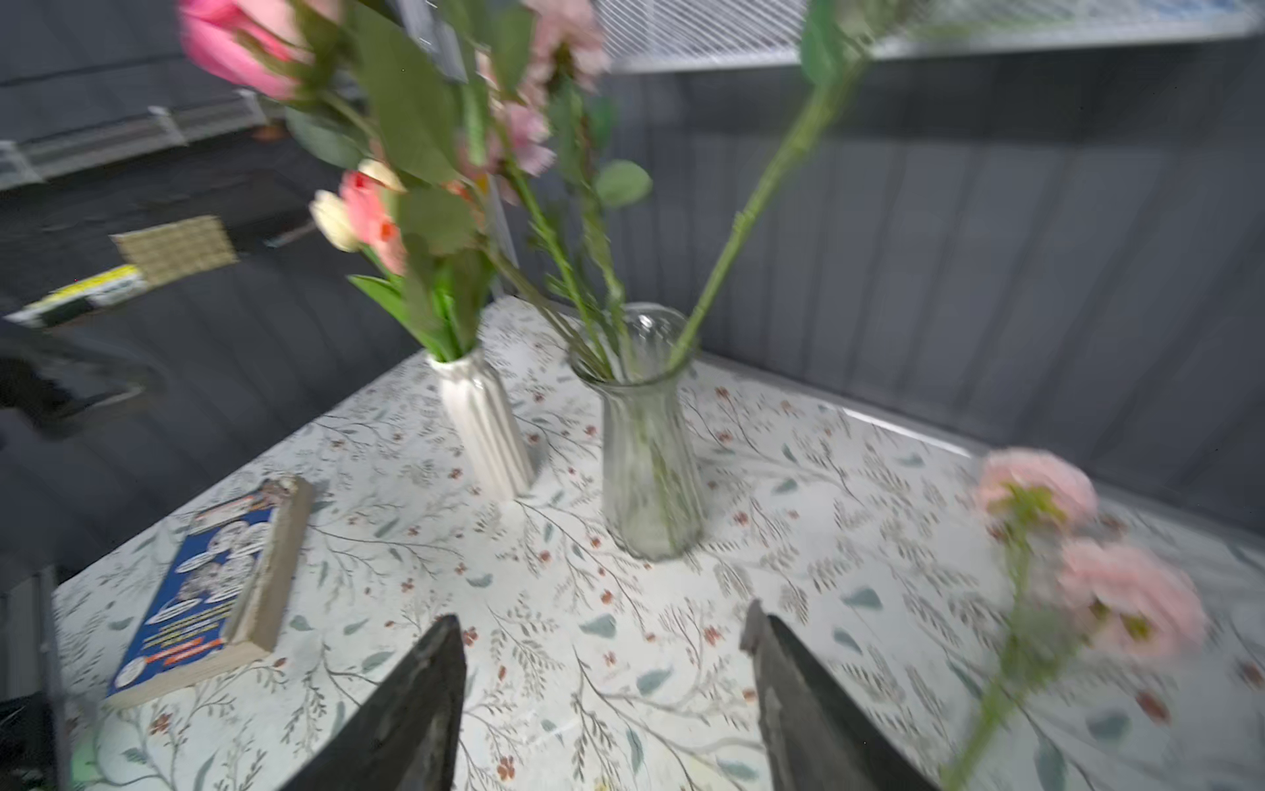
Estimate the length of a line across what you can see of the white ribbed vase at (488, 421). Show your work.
Actual span ≈ 5.3 cm
Edges: (459, 433), (511, 412)
Apparent span = √((511 - 459)² + (433 - 412)²) = 56 px
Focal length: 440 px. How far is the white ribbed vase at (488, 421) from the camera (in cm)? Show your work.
Depth = focal length · actual span / apparent span = 440 · 5.3 / 56 = 41.6 cm
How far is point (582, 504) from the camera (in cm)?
49.0
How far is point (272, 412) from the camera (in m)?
0.674
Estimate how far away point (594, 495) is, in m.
0.496
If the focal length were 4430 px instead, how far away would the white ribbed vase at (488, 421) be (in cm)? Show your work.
Depth = focal length · actual span / apparent span = 4430 · 5.3 / 56 = 419.3 cm
